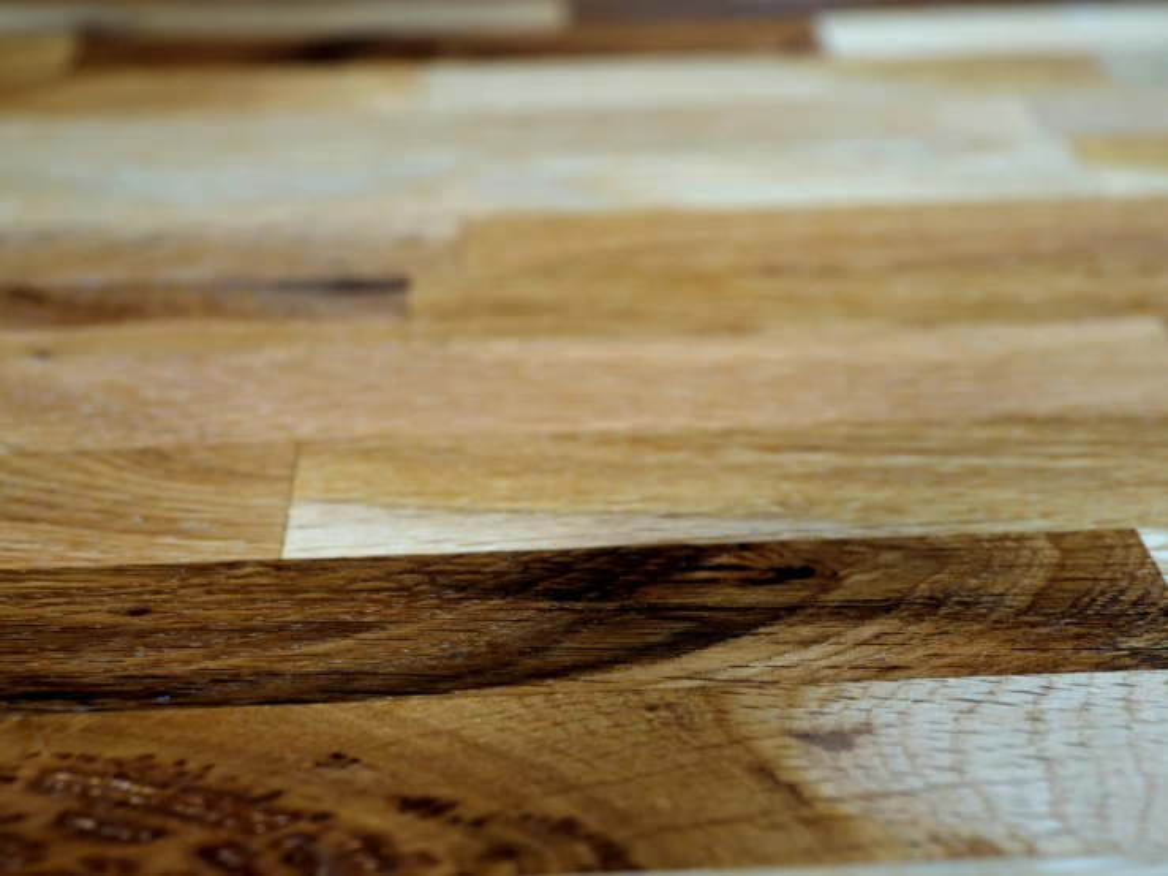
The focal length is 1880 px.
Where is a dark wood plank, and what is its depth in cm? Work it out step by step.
Location: (459, 43)
Edge pixels: (79, 62), (813, 37)
Span in pixels = sqrt((813 - 79)^2 + (62 - 37)^2) = 734 px
Real span: about 18.0 cm
Depth = focal length * real span / span in pixels = 1880 * 18.0 / 734 = 46.1 cm
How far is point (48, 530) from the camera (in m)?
0.324
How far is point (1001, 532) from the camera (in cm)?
32.1
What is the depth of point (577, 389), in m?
0.348
